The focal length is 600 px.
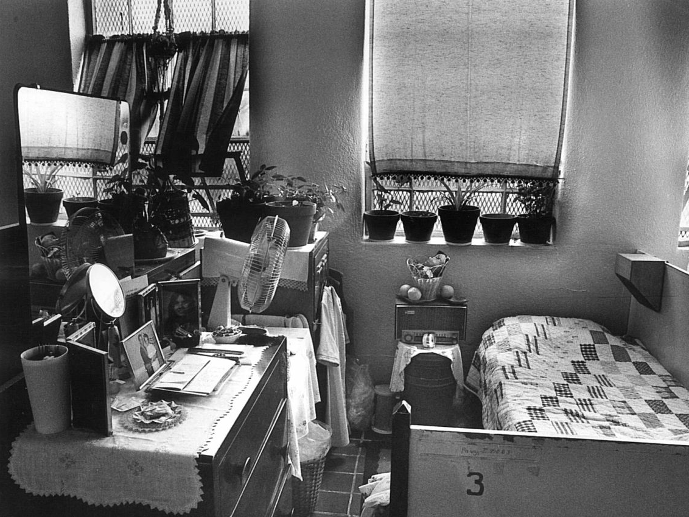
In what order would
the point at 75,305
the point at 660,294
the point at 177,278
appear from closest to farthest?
the point at 75,305, the point at 177,278, the point at 660,294

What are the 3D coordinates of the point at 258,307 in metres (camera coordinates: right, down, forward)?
(-0.34, 0.19, 2.34)

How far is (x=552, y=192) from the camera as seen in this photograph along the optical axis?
13.5 ft

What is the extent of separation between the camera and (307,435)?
9.89 feet

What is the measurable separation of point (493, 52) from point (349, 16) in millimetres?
956

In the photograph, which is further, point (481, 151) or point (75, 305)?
point (481, 151)

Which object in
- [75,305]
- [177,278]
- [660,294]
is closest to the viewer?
[75,305]

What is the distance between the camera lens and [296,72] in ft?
12.8

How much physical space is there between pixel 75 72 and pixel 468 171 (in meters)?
2.54

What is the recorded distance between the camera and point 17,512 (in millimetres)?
1673

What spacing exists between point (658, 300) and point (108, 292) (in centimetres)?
319

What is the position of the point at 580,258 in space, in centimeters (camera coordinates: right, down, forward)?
(159, 0, 405)

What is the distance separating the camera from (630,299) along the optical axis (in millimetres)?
4035

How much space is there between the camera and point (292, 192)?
3.45 meters

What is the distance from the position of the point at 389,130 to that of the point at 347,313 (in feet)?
4.14

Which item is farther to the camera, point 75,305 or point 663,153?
point 663,153

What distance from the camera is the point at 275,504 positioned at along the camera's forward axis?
237cm

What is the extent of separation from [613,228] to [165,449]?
3357mm

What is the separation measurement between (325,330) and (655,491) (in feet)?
6.70

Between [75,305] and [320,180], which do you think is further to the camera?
[320,180]

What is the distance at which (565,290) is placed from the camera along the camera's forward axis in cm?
409

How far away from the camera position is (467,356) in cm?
422

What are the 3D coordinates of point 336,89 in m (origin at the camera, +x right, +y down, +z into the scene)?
(-0.05, -1.10, 3.91)
